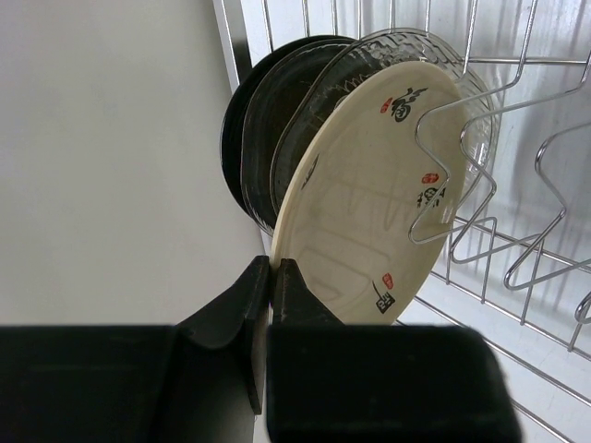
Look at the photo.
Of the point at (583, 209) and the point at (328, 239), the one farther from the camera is the point at (583, 209).
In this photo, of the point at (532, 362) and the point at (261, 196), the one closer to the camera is the point at (261, 196).
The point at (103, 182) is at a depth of 49 centimetres.
